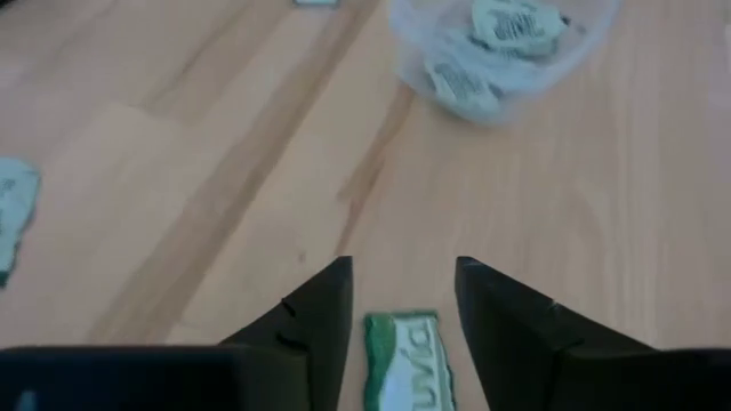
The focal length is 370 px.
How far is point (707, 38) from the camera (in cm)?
25.7
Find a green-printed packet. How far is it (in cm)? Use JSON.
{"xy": [409, 372], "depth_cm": 13.3}
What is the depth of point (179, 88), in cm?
19.1
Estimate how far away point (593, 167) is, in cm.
19.5
